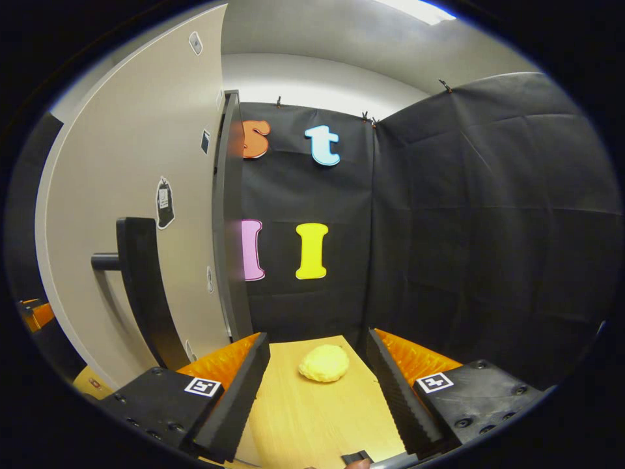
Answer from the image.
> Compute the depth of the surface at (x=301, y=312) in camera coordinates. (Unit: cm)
101 centimeters
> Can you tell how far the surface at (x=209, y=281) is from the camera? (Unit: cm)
31 centimeters
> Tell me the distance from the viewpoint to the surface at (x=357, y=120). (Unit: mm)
1082 millimeters
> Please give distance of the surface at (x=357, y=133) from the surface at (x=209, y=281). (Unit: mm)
1157 millimeters
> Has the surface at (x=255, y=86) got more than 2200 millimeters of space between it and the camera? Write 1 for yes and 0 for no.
0
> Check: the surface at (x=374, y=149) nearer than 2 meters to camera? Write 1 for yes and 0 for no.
1
